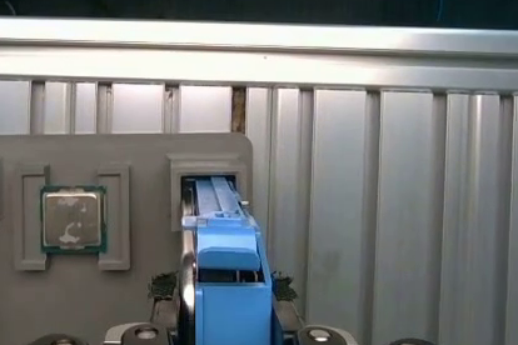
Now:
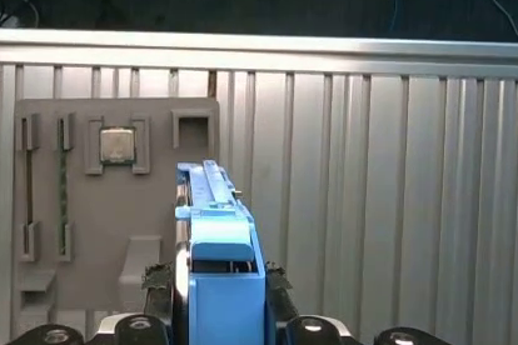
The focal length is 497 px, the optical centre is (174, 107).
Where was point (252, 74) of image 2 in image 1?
[307, 93]
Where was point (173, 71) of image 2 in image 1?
[170, 88]
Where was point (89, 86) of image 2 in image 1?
[27, 115]
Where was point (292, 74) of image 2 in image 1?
[376, 93]
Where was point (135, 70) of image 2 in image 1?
[106, 86]
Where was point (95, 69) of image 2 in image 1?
[37, 84]
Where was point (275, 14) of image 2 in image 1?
[297, 14]
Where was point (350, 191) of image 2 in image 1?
[479, 296]
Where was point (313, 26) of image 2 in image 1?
hidden
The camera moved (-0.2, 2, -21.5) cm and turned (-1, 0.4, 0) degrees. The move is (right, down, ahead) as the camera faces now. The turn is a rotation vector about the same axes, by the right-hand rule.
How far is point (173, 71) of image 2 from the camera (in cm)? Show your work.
Same point in image 1: (170, 88)
Lens distortion: small
Without the rotation = (170, 88) rotated by (1, -0.4, 0) degrees = (167, 79)
Disparity in y = 79 - 71 = 8 px, too small to triangulate
Estimated depth ≈ 51.3 cm
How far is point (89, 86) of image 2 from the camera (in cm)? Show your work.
Same point in image 1: (27, 115)
Lens distortion: small
Without the rotation = (27, 115) rotated by (1, -0.4, 0) degrees = (23, 106)
Disparity in x = 23 - 89 = -66 px
Pixels from centre = 23 - 174 = -151 px
Depth = (focal length * move right - pixels from centre * move ahead) / disparity = (497 * (-0.2) - (-151) * (-21.5)) / (-66) = (-99.4 - 3246.5) / (-66) = -3345.9 / (-66) = 50.7 cm
